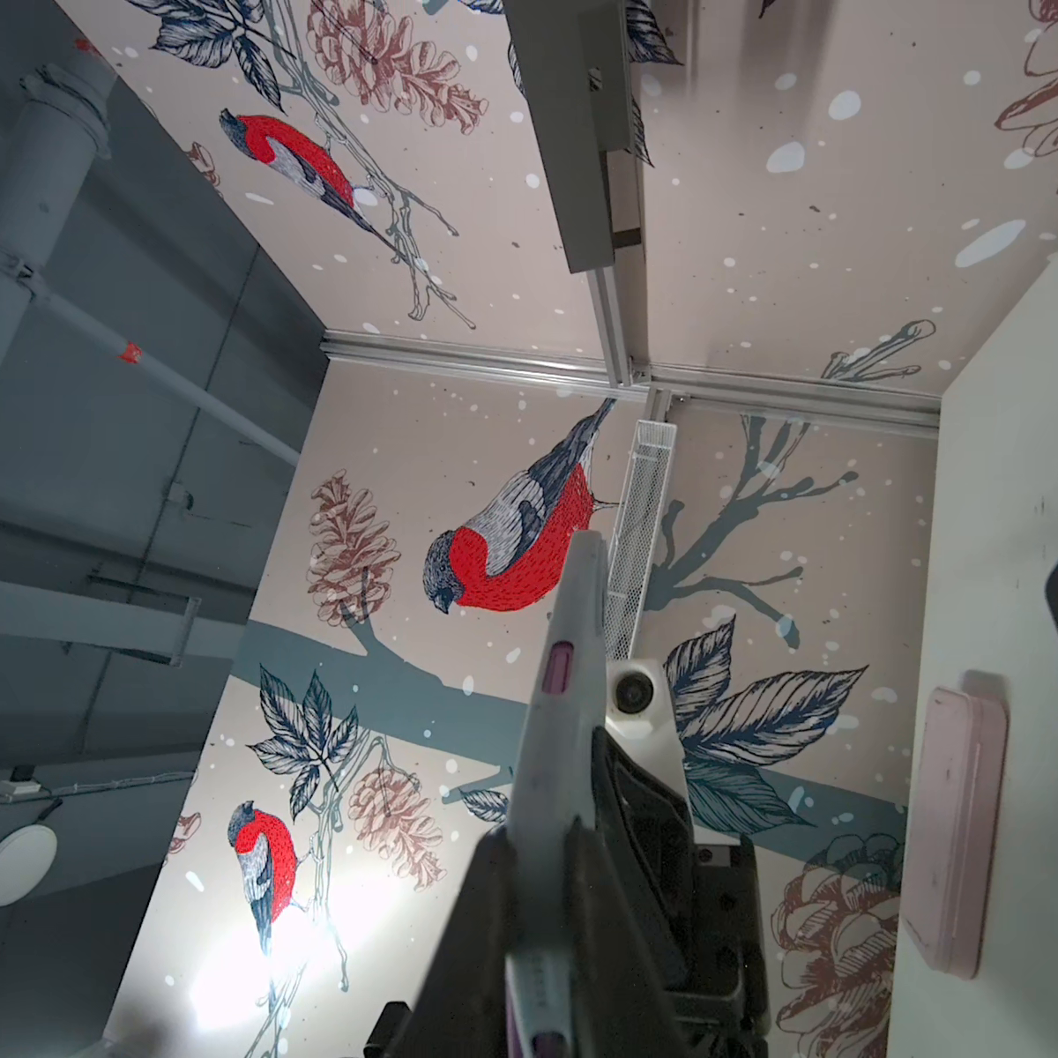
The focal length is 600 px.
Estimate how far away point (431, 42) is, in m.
0.519
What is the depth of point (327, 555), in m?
0.964
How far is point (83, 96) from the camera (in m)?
1.651
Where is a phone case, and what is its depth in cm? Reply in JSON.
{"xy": [957, 791], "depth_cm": 47.4}
